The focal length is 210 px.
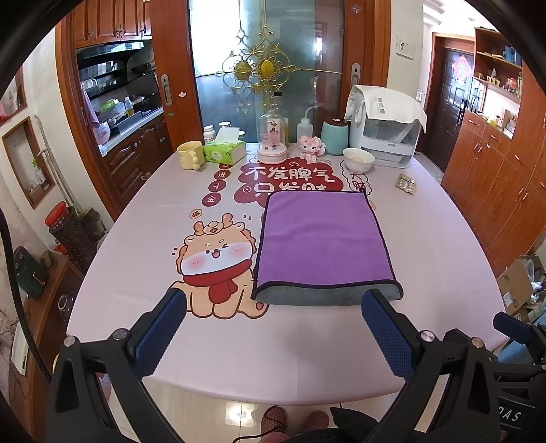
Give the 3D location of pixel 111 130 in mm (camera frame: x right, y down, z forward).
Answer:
(-1294, -811, 1176)

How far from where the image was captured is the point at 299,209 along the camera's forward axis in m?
0.531

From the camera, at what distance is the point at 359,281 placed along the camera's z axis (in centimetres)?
38.4

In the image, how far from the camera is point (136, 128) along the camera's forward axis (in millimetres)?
1358

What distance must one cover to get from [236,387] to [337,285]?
25.5cm

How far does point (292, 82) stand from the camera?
68.9cm

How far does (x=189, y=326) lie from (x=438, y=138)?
3663 mm

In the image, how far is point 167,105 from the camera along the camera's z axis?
0.763m

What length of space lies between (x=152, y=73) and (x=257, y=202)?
2.251m

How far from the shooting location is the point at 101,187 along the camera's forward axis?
1036mm

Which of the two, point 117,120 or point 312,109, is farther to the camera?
point 117,120

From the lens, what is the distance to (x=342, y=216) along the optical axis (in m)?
0.515

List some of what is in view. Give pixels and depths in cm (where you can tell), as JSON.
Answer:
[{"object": "white bowl", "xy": [358, 160], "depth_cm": 65.7}, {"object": "glass dome", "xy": [272, 138]}, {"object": "teal canister", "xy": [334, 136], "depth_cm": 71.0}, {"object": "purple towel", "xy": [321, 239], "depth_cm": 46.3}, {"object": "tissue box", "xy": [225, 152], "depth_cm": 68.1}, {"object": "covered appliance", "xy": [389, 136], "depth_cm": 62.4}]

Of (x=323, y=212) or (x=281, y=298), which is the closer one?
(x=281, y=298)

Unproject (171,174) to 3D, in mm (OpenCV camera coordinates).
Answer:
(-375, -211, 701)

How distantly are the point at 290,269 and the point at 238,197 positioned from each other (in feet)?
0.906

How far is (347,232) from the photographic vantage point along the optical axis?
0.476 meters

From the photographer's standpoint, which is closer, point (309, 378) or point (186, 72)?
point (309, 378)
